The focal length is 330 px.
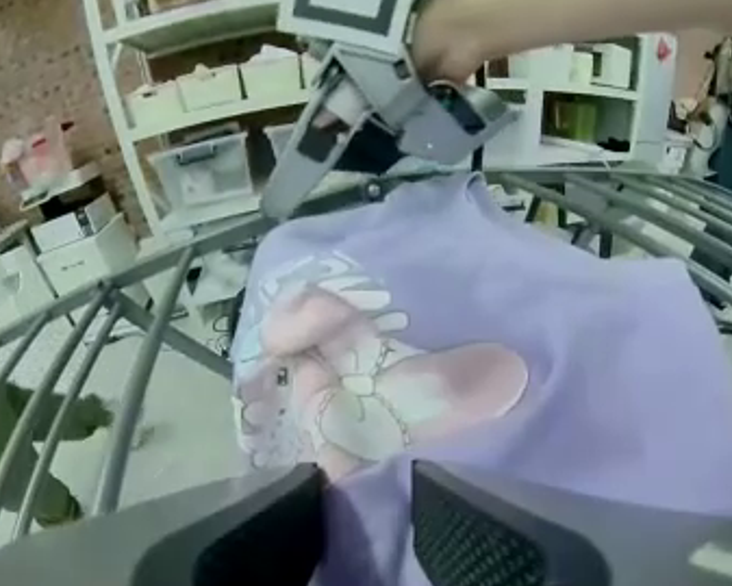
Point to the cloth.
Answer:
[583, 365]

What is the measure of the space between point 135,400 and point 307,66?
142.3 centimetres

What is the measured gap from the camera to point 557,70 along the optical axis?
4.833 feet

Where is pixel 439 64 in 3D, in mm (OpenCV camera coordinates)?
(47, -147, 184)

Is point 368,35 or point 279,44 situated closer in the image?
point 368,35

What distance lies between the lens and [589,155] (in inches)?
70.82

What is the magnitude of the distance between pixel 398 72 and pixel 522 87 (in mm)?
1774

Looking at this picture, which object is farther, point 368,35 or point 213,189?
point 213,189

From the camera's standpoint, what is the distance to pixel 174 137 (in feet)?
5.137

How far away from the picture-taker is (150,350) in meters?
0.203

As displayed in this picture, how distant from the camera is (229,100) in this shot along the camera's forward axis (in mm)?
1185

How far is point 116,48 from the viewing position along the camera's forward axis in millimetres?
1003

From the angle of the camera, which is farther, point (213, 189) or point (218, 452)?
point (213, 189)

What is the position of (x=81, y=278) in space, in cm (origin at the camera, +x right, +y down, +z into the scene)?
(-151.1, -8.7, 141.8)

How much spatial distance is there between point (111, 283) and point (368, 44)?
0.344m

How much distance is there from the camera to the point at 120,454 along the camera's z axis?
0.453ft

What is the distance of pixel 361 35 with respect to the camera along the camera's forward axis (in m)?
0.149

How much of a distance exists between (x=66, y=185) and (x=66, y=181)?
22 millimetres
